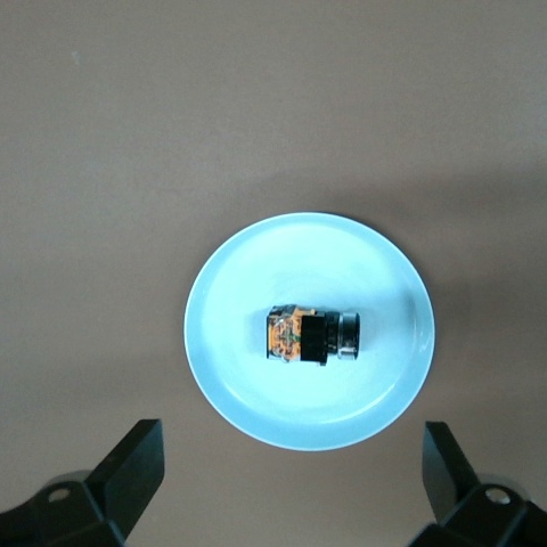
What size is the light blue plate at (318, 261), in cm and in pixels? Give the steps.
Real span ~ 18.5 cm
Edges: (185, 331), (434, 331)
Apparent span = 434 - 185 = 249 px
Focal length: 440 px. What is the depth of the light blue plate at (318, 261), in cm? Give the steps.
Distance = focal length * real span / apparent span = 440 * 18.5 / 249 = 32.7 cm
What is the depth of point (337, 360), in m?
0.346
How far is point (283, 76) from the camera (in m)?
0.308
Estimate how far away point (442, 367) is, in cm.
34.9
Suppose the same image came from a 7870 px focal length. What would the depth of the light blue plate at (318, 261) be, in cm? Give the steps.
Distance = focal length * real span / apparent span = 7870 * 18.5 / 249 = 584.7 cm
